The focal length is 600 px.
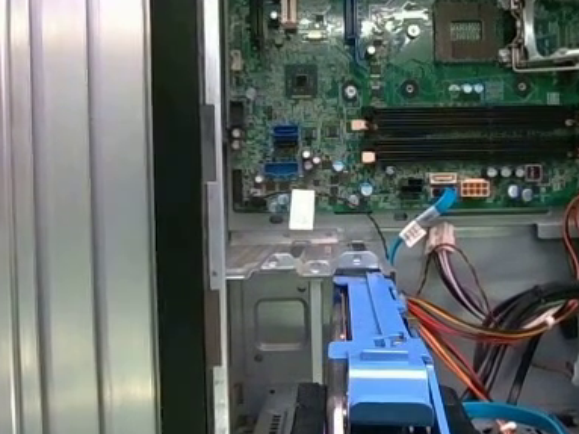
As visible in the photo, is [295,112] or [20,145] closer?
[295,112]

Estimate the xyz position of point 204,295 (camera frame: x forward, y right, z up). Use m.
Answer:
(0.248, -0.034, -0.032)

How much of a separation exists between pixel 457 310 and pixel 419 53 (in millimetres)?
174

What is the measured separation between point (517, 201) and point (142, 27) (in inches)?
11.14

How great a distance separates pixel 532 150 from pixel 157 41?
25.6cm

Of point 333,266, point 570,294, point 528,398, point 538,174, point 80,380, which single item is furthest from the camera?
point 80,380

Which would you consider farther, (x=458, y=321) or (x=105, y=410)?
(x=105, y=410)

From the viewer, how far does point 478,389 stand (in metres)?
0.342

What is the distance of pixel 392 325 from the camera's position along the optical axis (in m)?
0.172

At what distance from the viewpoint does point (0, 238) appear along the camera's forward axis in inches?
17.10

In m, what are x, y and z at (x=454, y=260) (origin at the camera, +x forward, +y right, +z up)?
(0.399, 0.112, -0.030)

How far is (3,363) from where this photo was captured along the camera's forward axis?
1.438 feet

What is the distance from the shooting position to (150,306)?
16.90 inches

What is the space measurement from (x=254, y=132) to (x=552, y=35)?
0.208 meters

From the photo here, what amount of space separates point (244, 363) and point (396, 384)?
1.002ft

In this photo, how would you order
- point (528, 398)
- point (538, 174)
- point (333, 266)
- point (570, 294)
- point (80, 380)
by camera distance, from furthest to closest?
1. point (80, 380)
2. point (528, 398)
3. point (538, 174)
4. point (570, 294)
5. point (333, 266)

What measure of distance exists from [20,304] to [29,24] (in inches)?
7.72

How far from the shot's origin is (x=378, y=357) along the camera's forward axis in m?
0.142

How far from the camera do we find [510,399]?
39.4cm

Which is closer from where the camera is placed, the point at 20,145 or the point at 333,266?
the point at 333,266

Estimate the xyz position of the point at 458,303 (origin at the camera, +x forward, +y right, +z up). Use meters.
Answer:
(0.376, 0.108, -0.055)

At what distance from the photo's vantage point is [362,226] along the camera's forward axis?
40.1cm

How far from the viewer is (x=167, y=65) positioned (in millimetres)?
242
